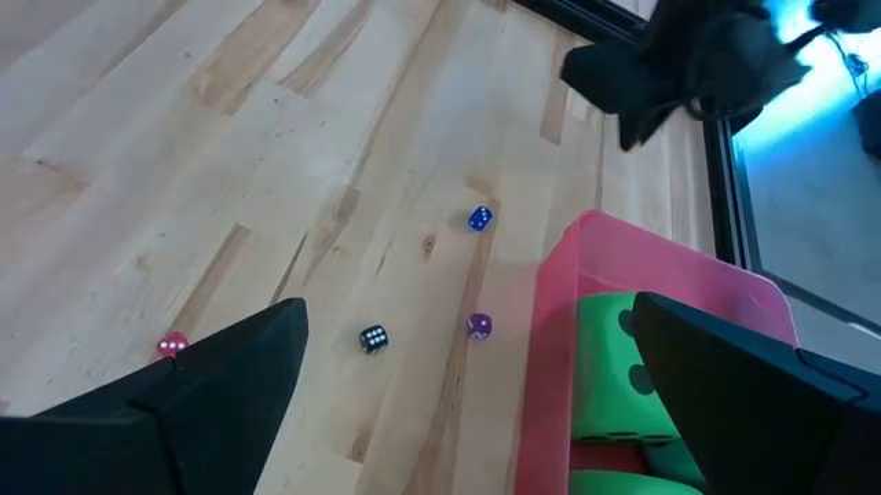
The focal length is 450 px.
(1) Listing the black die at [375, 337] and the red die at [175, 337] by position from left to right, someone accidentally reversed the order. Which ended up first, the red die at [175, 337] or the black die at [375, 337]?
1: the red die
2: the black die
Solution: 2
(2) On a slide of this picture viewed from its reverse side, which way from the red die at [175, 337] is the purple die at [478, 321], right or left?
1: left
2: right
Solution: 1
(3) Looking through the wrist camera, on which side of the gripper would you find the black die at [375, 337]: left or right?
1: right
2: left
Solution: 2
